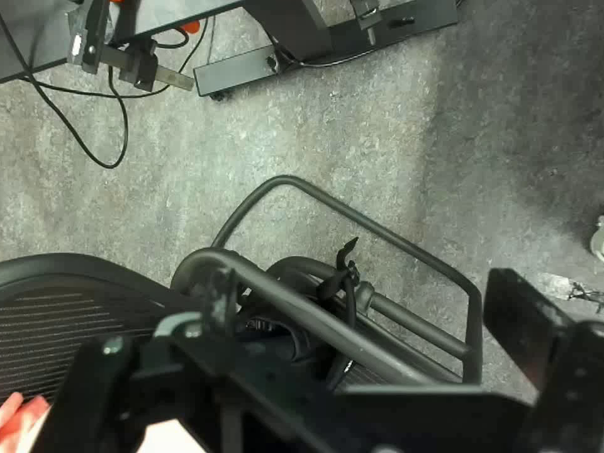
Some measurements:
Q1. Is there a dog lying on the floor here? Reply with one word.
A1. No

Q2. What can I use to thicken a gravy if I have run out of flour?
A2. Cornstarch mixed with cold water

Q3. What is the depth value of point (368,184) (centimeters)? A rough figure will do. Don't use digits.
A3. one hundred nineteen centimetres

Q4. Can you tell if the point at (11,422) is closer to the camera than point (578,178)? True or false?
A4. true

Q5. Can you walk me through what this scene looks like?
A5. The camera looks down at a mottled grey floor, with blurry dark gripper parts along the bottom edge. A dark tubular metal frame with a black strap tied to it fills the middle, next to what looks like a mesh chair at the left. At the top there is a dark metal stand, and black cables hang nearby.

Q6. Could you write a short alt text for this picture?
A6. A view down past dark gripper parts to a grey floor with a dark tubular frame, a mesh-like chair and loose black cables.

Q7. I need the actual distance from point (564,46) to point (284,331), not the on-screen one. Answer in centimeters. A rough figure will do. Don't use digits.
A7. ninety-three centimetres

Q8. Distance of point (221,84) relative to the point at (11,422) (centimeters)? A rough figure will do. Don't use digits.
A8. ninety-three centimetres

